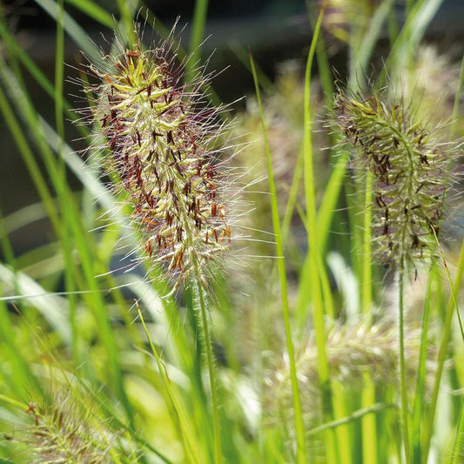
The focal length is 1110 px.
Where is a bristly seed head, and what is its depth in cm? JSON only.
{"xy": [164, 158], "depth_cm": 36.2}
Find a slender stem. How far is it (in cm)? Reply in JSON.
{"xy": [211, 367], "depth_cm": 36.8}
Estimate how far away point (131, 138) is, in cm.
37.3
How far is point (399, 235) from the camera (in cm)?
39.5
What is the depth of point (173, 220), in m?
0.369
